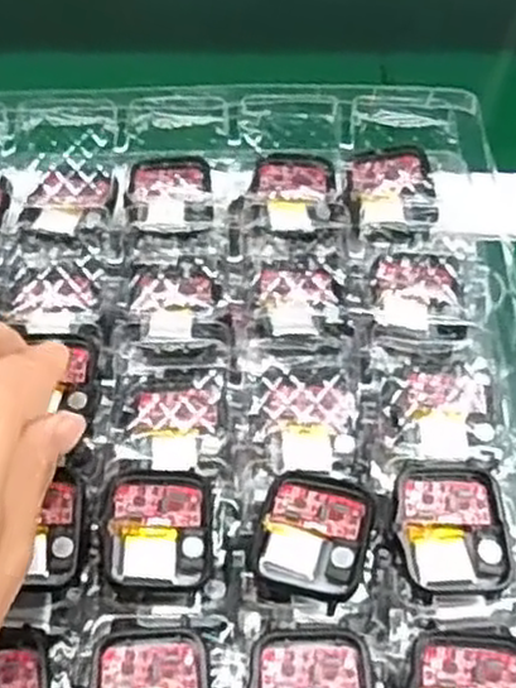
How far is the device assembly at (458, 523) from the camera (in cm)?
30.0
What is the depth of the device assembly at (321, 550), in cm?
30.0
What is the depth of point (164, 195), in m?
0.384
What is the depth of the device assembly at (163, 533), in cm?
30.3
